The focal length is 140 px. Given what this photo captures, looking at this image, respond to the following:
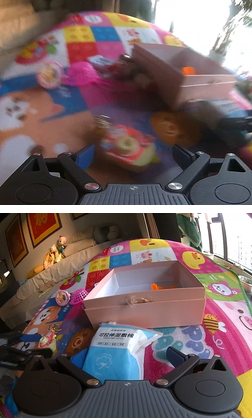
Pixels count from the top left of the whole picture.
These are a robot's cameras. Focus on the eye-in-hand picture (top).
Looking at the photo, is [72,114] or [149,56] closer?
[72,114]

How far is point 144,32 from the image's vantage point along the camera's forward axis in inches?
21.61

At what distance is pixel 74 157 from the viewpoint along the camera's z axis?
0.093m

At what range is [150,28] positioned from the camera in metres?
0.582

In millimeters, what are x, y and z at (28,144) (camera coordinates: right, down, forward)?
(-127, 51, 143)

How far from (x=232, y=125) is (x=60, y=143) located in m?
0.220

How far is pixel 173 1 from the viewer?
221.9 cm

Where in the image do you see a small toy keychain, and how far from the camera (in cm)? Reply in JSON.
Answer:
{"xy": [128, 150], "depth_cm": 13.1}

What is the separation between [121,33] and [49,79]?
35.5 centimetres

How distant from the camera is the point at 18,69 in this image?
0.928ft

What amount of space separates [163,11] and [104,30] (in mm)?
2925

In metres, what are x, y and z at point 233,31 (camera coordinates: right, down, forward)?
(1.358, -0.944, 1.250)

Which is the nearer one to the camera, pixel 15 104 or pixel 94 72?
pixel 15 104

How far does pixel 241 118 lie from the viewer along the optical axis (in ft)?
0.451

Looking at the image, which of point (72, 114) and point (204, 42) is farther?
point (204, 42)

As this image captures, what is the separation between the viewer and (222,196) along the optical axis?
42 millimetres

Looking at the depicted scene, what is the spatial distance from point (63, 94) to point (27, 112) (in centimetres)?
7.8

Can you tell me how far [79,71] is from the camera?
10.80 inches
